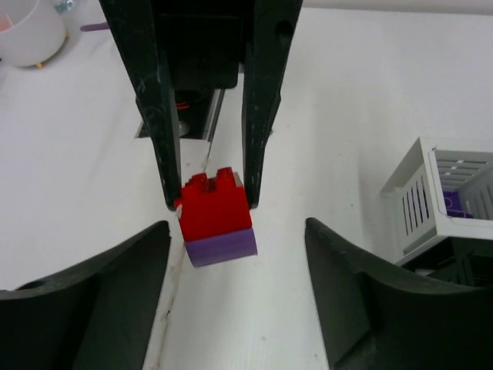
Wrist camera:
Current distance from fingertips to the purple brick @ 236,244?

Roughly 0.4 inches

